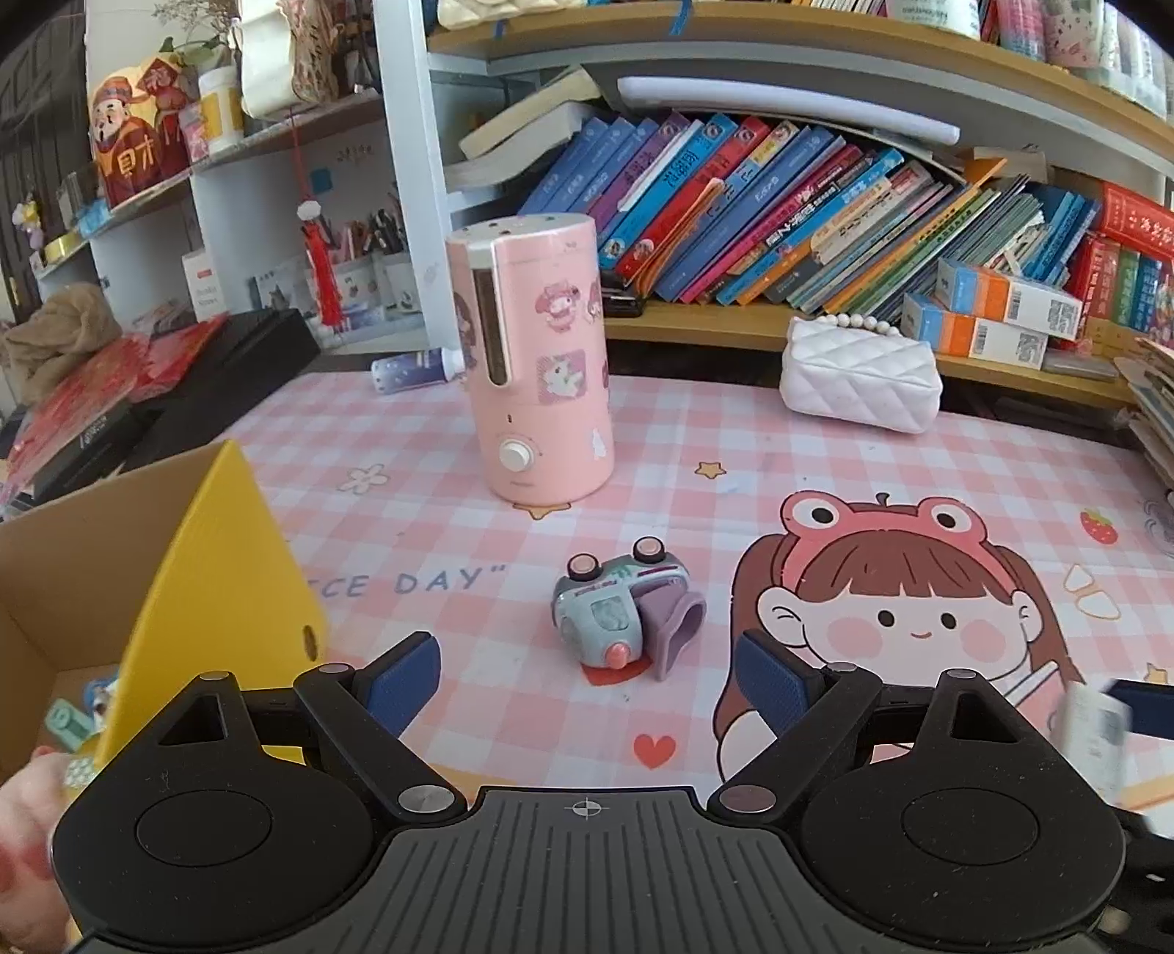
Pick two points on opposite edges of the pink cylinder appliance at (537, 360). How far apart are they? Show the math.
Actual size ~ 7.7 cm
Opposite edges: (466, 367), (605, 354)
Apparent size = sqrt((605 - 466)**2 + (367 - 354)**2) = 140 px
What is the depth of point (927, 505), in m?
0.306
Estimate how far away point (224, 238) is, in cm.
58.9
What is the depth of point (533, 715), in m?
0.220
